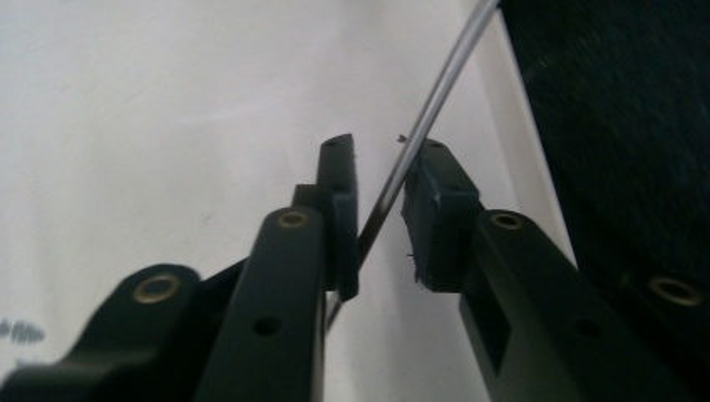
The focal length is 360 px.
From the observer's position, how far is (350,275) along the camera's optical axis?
9.1 centimetres

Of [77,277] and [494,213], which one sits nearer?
[494,213]

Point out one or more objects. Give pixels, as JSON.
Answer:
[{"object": "shaft", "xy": [437, 97]}]

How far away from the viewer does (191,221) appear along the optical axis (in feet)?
0.496

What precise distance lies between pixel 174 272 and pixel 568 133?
0.170m

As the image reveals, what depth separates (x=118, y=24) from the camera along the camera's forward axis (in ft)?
0.538

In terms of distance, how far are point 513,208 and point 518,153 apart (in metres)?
0.022

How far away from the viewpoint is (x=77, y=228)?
6.04 inches

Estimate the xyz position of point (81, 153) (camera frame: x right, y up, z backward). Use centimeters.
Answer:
(-12.0, 2.1, -15.7)

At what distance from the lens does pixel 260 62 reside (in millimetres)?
158

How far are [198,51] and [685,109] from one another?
0.206 metres

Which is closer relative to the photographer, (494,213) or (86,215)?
(494,213)

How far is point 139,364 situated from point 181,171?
0.119 metres

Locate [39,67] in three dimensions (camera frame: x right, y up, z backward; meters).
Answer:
(-0.143, 0.060, -0.163)

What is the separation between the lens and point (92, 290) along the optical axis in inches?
5.90

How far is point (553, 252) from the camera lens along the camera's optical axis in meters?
0.071

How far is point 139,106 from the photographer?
15.9cm

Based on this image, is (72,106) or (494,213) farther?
(72,106)
